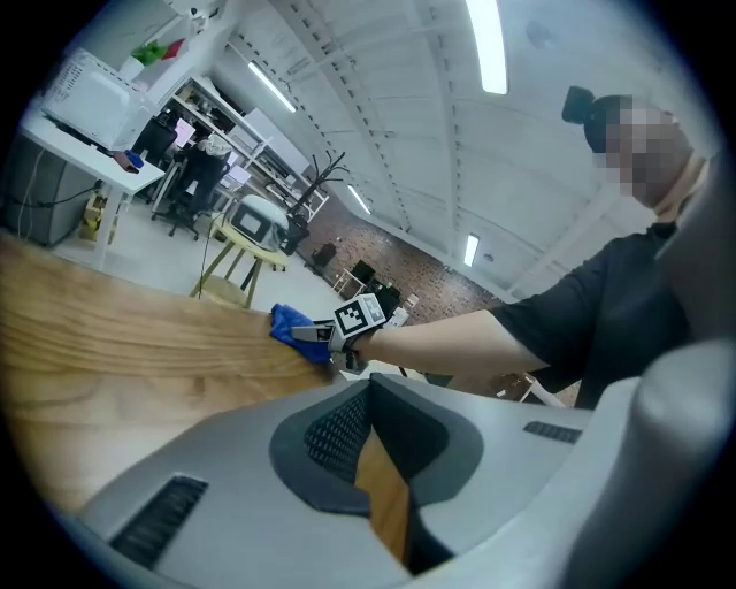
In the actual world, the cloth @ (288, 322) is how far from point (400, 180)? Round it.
Approximately 12 feet.
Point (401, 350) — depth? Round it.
Around 1 foot.
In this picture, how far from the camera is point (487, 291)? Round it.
About 13 feet.
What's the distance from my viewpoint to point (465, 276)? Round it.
Maybe 13 feet.
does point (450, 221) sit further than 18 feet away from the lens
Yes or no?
No
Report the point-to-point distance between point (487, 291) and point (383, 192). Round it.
Close to 12 feet.
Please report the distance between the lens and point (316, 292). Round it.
Close to 12 feet.
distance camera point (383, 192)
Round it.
Roughly 13 feet.
